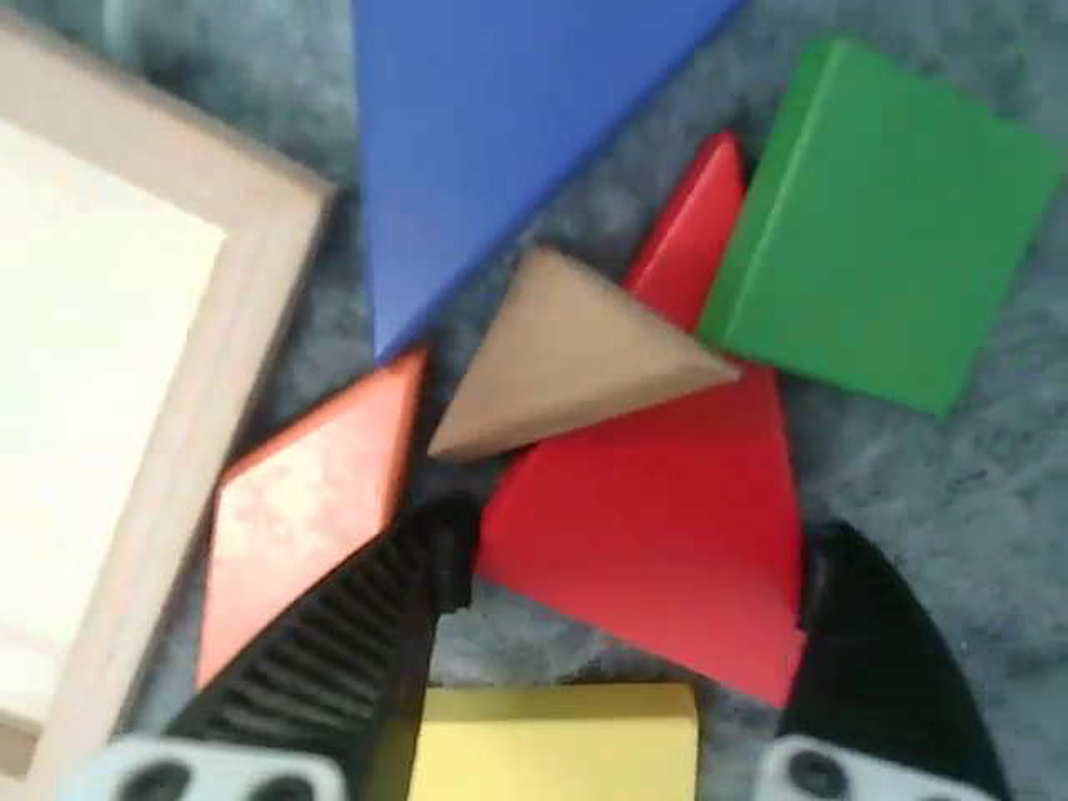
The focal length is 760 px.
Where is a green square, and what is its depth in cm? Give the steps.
Pixel: (876, 226)
Edge pixels: (824, 381), (943, 83)
Size in pixels = √((943 - 824)² + (381 - 83)²) = 321 px
True size ≈ 3.5 cm
Distance = focal length × true size / size in pixels = 760 × 3.5 / 321 = 8.3 cm
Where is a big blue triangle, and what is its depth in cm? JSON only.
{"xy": [503, 136], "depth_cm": 8.7}
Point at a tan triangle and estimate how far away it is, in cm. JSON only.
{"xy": [568, 357], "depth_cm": 8.7}
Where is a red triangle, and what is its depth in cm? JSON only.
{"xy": [651, 534], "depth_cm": 10.9}
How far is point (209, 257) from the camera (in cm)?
10.0
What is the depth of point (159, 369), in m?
0.11
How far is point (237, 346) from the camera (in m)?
0.10
